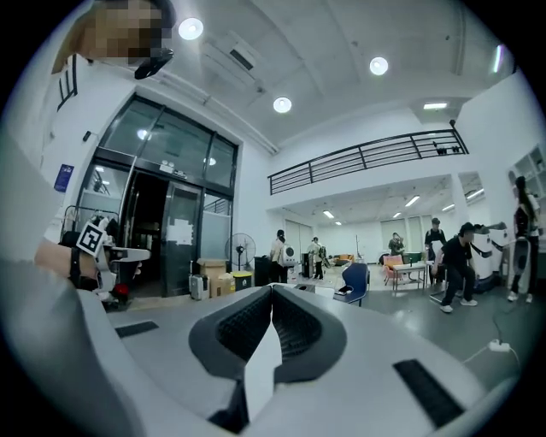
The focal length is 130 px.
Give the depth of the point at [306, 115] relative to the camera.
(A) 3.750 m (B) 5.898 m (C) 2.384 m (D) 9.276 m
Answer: (A) 3.750 m
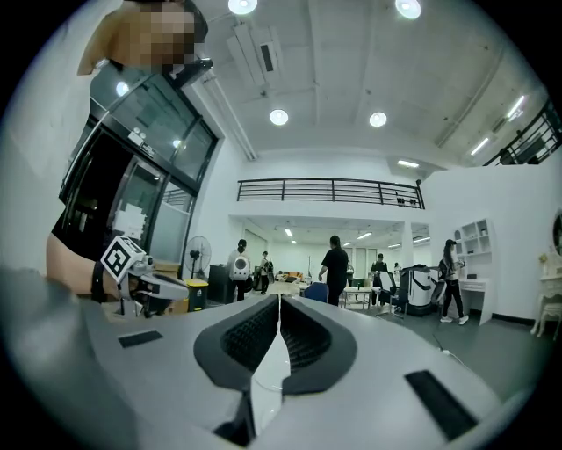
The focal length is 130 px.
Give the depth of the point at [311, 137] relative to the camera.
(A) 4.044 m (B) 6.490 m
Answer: (A) 4.044 m
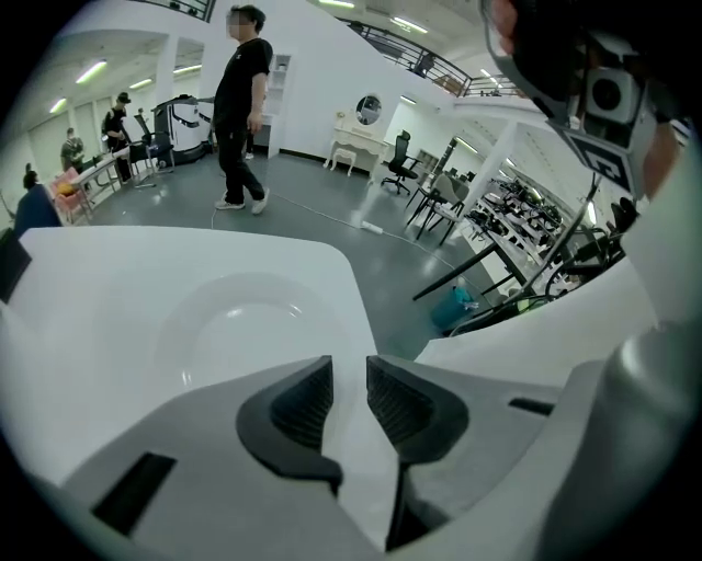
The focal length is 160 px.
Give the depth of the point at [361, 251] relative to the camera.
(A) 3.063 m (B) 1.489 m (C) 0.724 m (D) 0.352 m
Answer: (B) 1.489 m
